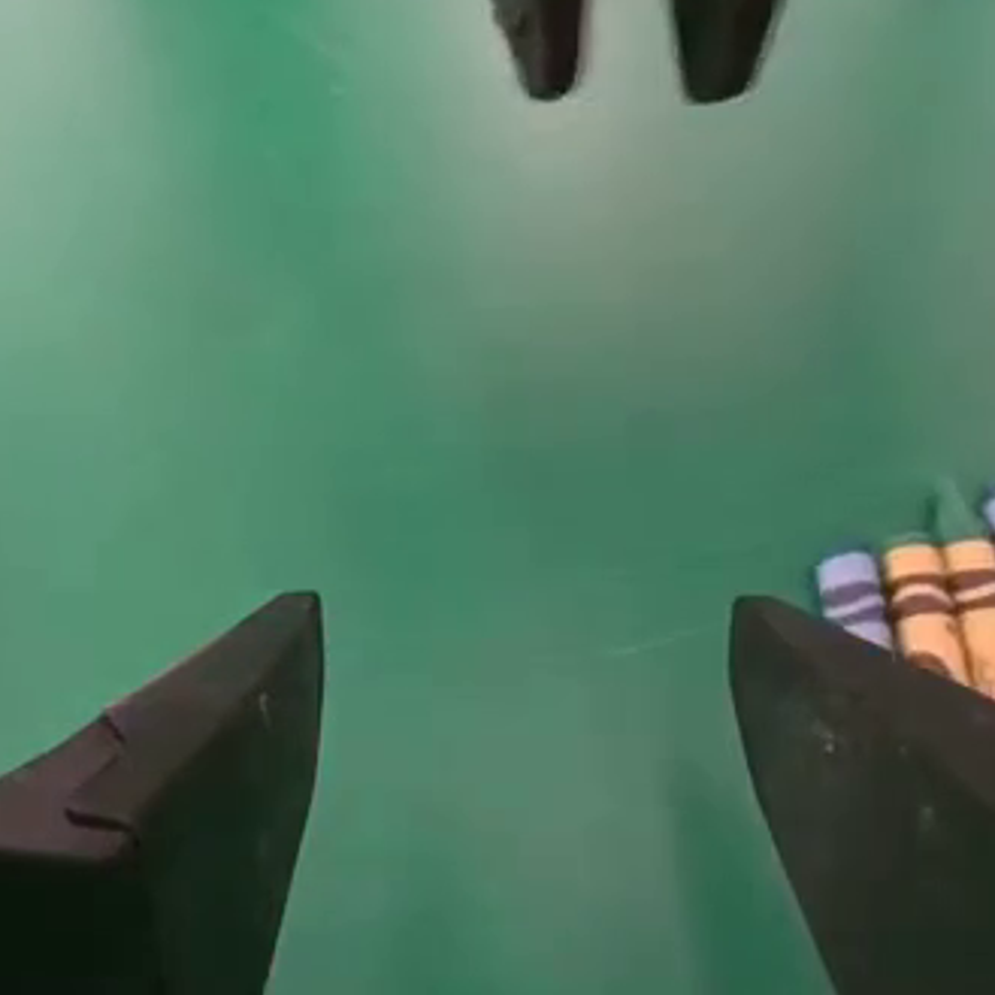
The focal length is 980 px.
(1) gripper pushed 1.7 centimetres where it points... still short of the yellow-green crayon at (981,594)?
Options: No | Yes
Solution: Yes
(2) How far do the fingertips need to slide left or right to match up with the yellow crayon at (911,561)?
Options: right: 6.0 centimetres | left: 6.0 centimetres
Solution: right: 6.0 centimetres
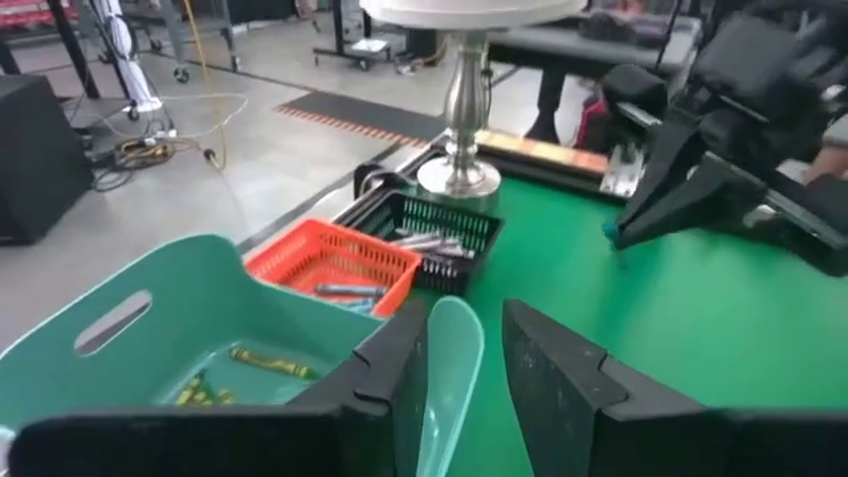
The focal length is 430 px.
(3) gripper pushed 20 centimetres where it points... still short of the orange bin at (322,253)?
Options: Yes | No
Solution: Yes
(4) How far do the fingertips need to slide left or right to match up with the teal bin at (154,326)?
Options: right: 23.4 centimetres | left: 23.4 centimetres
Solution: left: 23.4 centimetres
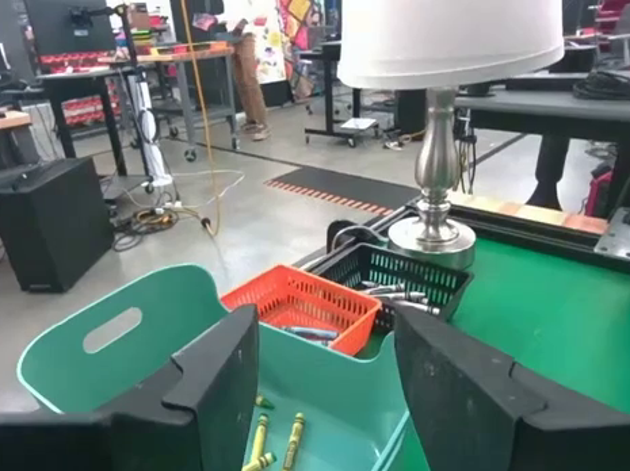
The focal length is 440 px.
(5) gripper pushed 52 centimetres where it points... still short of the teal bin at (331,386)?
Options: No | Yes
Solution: No
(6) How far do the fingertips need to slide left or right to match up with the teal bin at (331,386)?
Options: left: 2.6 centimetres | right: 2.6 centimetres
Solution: right: 2.6 centimetres
